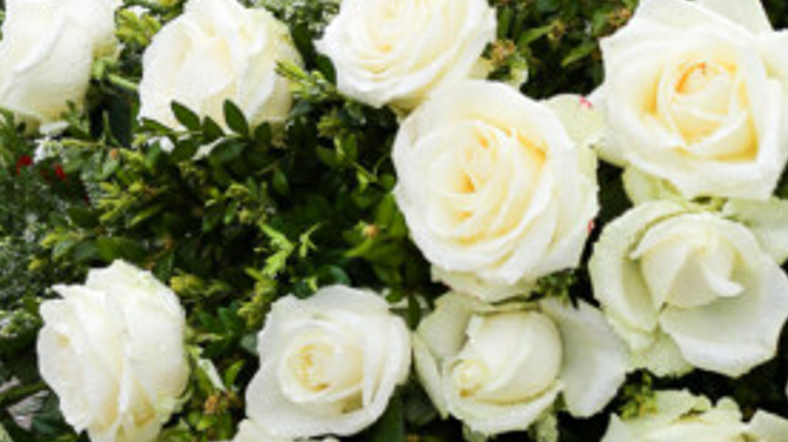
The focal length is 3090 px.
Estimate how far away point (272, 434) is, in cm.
124.7
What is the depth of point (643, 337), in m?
1.220
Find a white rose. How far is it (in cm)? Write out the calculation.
Location: (495, 186)
Edges: (443, 86), (541, 275)
Size in pixels = √((541 − 443)² + (275 − 86)²) = 213 px
Real size ≈ 8.3 cm
Depth = focal length × real size / size in pixels = 3090 × 8.3 / 213 = 120.4 cm
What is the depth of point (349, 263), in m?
1.260
